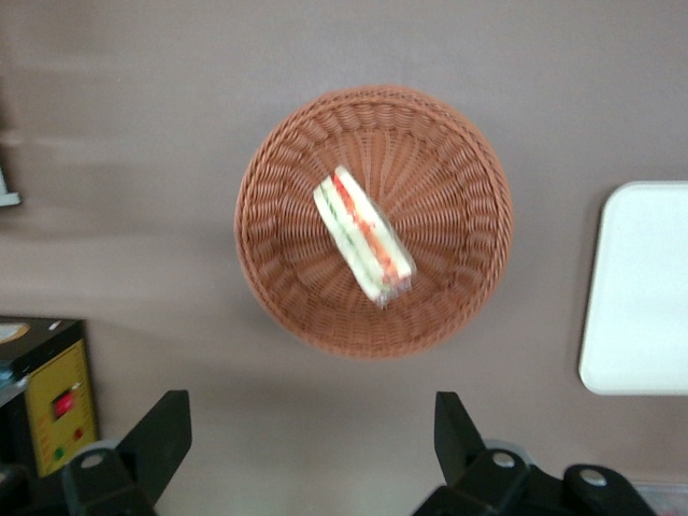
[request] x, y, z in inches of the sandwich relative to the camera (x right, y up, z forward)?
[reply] 0.6, 1.2, 15.8
